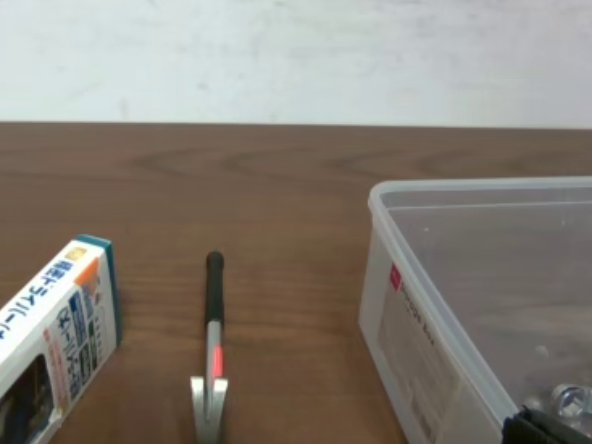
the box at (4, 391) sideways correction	left 0.099 meters
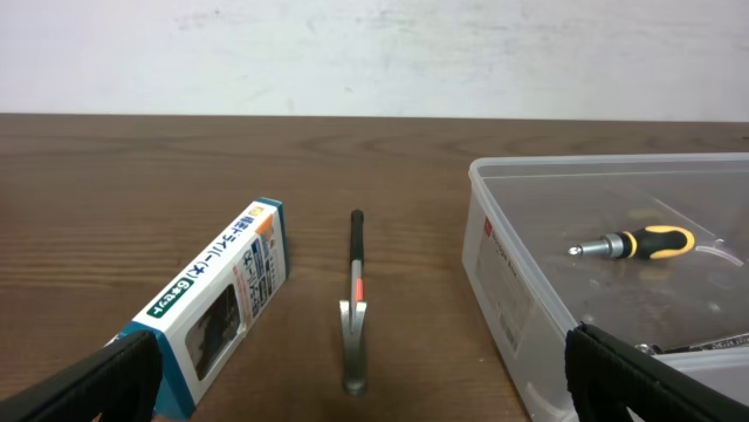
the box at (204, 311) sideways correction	left 0.099 meters
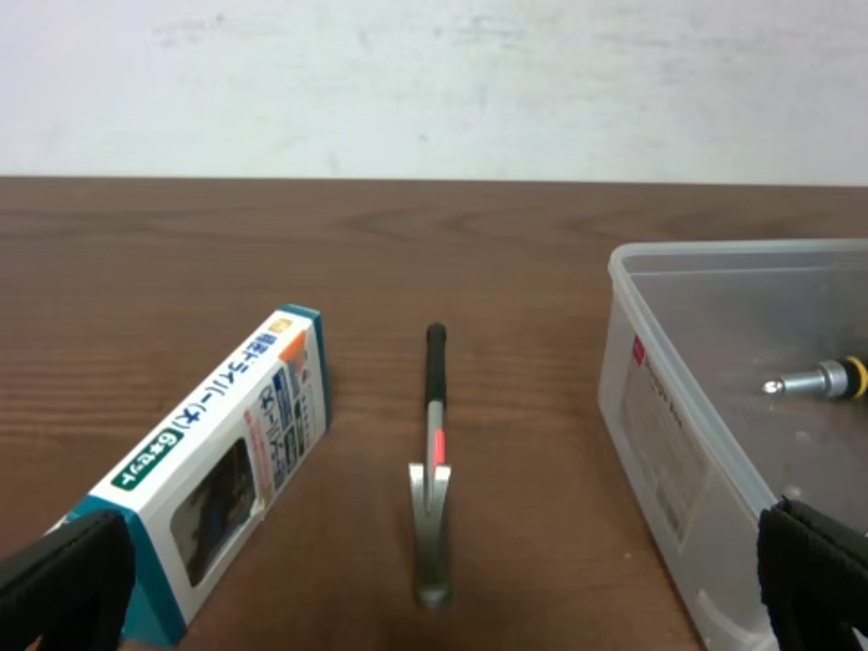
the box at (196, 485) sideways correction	left 0.100 meters
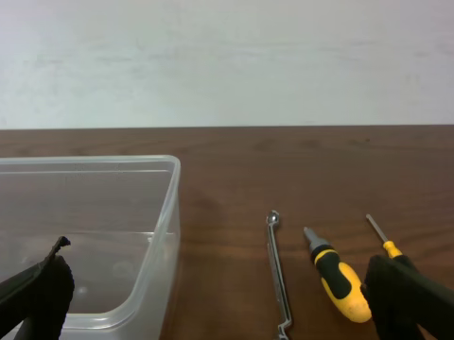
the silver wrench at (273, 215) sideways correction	right 0.069 meters
